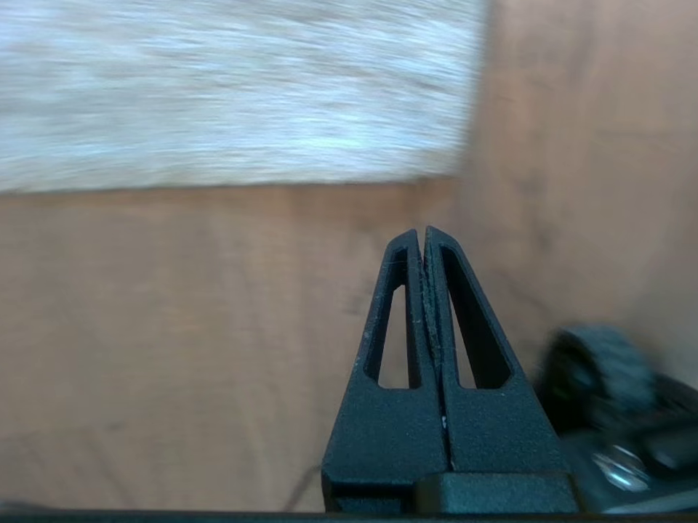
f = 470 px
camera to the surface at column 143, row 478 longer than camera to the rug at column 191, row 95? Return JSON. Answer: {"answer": true}
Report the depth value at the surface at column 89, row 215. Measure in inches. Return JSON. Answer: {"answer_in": 16.9}
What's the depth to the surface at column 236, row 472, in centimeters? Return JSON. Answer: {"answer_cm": 62.1}
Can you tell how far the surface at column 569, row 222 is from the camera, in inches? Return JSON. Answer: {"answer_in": 19.8}
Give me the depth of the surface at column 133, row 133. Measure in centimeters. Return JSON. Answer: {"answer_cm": 38.9}
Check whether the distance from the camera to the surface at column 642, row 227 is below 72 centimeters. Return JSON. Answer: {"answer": true}
